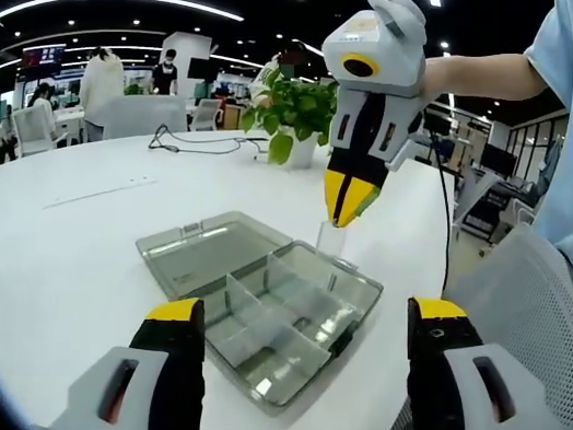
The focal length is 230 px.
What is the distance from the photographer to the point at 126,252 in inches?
10.00

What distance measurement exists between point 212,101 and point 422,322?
306.1 centimetres

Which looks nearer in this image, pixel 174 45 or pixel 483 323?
pixel 483 323

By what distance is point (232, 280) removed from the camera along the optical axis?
7.54 inches

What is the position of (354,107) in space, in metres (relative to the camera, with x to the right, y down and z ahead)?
(0.061, -0.097, 0.187)

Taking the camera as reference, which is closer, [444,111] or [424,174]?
[424,174]

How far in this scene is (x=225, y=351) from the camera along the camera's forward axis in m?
0.14

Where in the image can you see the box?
[278,316]

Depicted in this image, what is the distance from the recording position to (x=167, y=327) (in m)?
0.07

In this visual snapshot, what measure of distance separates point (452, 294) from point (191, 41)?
6.16 m

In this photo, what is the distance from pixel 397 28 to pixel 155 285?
328 mm

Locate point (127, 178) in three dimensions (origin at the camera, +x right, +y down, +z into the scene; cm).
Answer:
(-38.2, -7.8, 45.2)

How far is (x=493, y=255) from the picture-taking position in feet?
0.70

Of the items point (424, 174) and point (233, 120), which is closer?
point (424, 174)

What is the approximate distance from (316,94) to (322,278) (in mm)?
544

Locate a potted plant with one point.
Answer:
(299,115)

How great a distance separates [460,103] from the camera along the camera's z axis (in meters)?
3.94

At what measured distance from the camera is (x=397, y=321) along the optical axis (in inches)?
8.96

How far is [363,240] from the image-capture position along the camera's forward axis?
0.39 m
